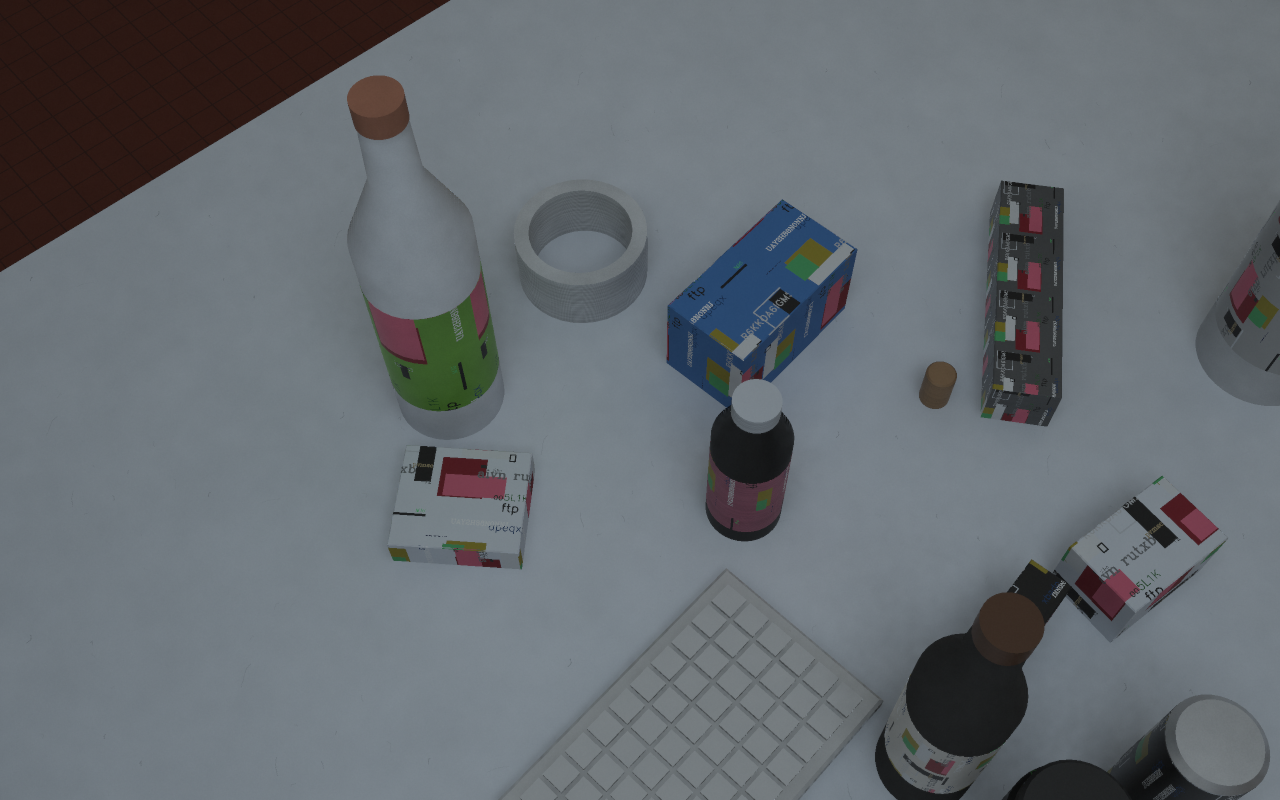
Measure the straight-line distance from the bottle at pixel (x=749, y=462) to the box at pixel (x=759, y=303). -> 0.144 meters
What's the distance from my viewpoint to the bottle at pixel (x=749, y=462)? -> 0.796 meters
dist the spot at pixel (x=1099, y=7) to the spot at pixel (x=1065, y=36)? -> 0.050 meters
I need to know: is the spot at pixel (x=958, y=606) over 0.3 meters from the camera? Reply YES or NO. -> YES
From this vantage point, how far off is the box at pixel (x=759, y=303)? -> 0.895 meters
